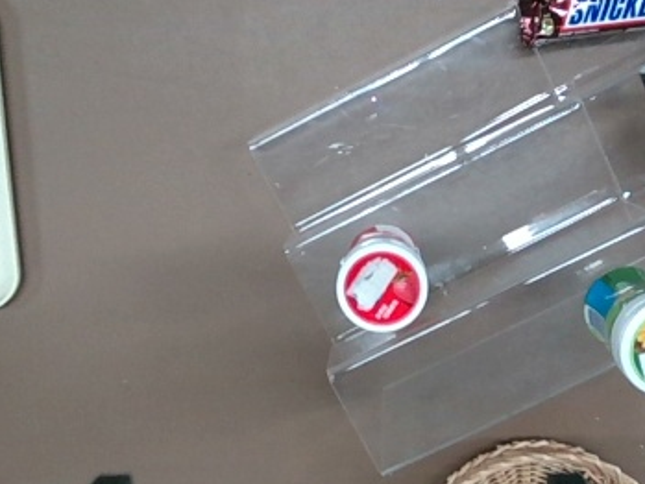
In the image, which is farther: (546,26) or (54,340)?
(54,340)

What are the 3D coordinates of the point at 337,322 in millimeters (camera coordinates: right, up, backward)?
(12, -64, -586)

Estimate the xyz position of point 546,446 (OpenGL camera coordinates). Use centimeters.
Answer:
(18.2, -16.7, -58.6)

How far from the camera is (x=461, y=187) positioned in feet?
1.851

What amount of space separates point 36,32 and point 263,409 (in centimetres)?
34.3

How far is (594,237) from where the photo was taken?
551 mm

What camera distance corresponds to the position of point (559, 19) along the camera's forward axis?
1.641 ft

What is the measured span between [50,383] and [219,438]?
144mm

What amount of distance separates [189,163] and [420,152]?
18.0 cm

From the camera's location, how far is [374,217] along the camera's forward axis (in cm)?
57.0

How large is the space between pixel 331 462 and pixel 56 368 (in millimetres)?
238

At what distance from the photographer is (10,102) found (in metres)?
0.588

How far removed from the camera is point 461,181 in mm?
563

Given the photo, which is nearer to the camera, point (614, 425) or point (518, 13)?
point (518, 13)

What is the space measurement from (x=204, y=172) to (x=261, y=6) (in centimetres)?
13.4

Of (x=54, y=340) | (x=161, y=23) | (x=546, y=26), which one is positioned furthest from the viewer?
(x=54, y=340)

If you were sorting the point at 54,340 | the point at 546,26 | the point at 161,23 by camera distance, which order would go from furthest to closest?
the point at 54,340, the point at 161,23, the point at 546,26

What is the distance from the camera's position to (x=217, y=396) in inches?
24.35

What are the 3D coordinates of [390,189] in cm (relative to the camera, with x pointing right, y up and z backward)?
(5.3, 4.1, -56.4)

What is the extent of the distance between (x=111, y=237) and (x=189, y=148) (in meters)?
0.095

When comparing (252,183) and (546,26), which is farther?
(252,183)

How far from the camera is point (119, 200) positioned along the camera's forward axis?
594 mm

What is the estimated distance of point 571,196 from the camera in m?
0.557
